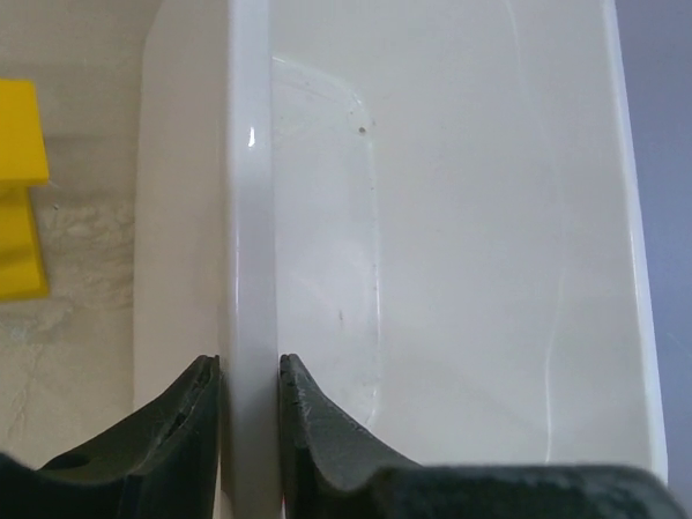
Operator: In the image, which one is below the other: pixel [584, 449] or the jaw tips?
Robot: Pixel [584, 449]
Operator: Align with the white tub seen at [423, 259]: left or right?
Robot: Right
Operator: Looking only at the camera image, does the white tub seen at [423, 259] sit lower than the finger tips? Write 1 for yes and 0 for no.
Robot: 0
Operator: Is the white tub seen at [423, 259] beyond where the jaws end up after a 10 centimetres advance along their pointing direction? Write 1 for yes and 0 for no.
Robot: 1
